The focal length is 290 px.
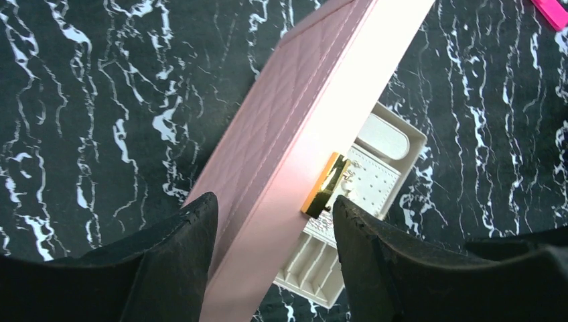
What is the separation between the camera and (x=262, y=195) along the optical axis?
115 millimetres

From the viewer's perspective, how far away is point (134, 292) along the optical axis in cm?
6.3

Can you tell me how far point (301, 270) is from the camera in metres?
0.33

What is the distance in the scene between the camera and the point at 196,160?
36.2cm

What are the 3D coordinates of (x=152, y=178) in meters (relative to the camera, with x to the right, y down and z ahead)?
(-0.155, 0.018, 0.354)

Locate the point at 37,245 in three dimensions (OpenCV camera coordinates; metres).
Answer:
(-0.285, 0.097, 0.337)

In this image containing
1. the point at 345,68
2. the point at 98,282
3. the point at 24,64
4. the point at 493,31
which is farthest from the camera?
the point at 493,31

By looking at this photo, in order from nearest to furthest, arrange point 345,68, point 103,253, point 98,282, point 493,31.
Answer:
point 98,282, point 103,253, point 345,68, point 493,31

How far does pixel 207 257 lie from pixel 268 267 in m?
0.03

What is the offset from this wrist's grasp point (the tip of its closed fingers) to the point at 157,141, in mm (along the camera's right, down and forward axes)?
(-145, -45, 202)

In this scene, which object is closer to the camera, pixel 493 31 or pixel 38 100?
pixel 38 100

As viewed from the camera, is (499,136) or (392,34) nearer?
(392,34)

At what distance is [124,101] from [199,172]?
121 mm

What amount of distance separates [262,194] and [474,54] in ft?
1.51

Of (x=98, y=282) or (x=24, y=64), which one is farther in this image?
(x=24, y=64)

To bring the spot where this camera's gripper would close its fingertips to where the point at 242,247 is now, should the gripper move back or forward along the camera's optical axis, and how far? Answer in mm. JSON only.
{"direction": "back", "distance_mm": 33}

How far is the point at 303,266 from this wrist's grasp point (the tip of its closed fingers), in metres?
0.20

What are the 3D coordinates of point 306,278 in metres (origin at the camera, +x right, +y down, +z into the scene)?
(0.031, 0.127, 0.321)

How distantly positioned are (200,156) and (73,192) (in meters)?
0.15

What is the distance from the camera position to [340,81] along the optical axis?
11.7 centimetres

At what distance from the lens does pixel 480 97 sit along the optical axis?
1.408ft

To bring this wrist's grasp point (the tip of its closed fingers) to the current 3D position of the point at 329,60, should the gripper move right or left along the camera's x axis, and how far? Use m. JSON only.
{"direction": "right", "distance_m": 0.024}

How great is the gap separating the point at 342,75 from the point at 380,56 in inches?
0.73

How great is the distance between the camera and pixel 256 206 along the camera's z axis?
115 mm

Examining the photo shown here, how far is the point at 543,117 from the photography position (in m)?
0.45

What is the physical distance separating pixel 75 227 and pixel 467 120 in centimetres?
55.1

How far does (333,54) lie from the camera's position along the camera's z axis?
0.408 feet
